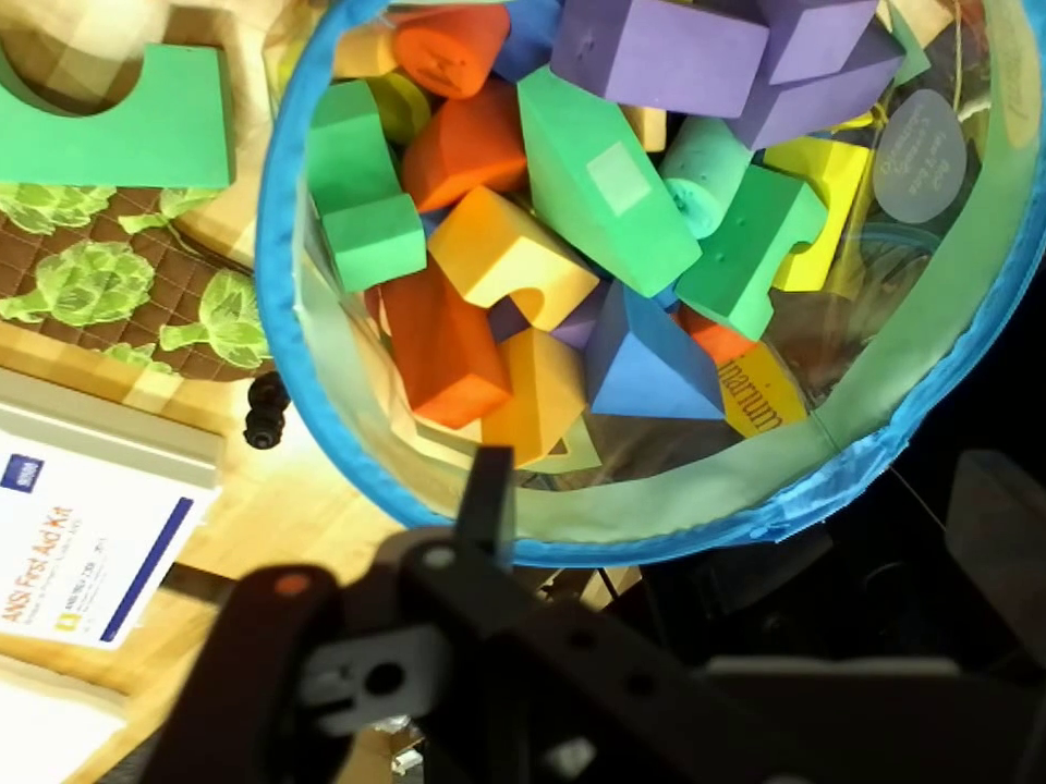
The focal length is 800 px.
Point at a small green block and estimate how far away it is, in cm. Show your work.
Position in the image: (600, 194)
Edges: (528, 76), (655, 294)
Apparent size = √((655 − 528)² + (294 − 76)²) = 252 px
Actual size ≈ 11.5 cm
Distance from the camera = focal length × actual size / apparent size = 800 × 11.5 / 252 = 36.5 cm
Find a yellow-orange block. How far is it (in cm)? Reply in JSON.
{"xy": [498, 254], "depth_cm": 34.6}
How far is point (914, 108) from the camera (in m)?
0.379
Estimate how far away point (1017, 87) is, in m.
0.307
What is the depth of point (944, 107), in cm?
36.8
